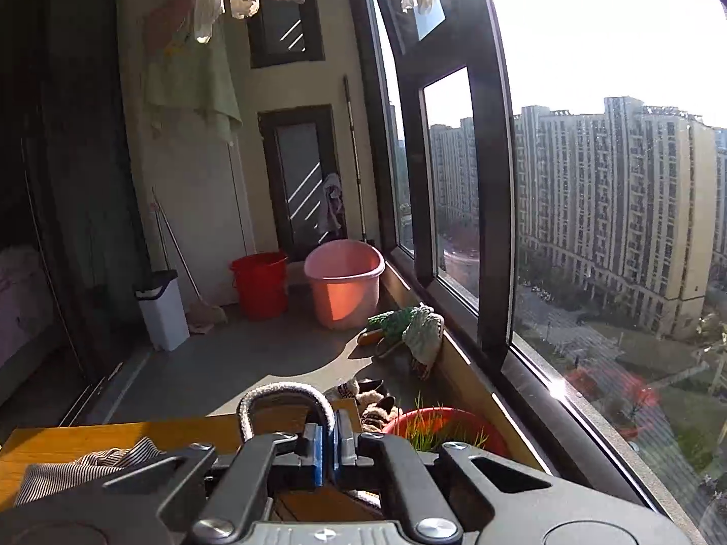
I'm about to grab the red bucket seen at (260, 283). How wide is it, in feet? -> roughly 1.0 ft
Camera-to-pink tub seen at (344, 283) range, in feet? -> roughly 6.0 ft
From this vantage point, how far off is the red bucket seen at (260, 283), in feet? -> roughly 6.8 ft
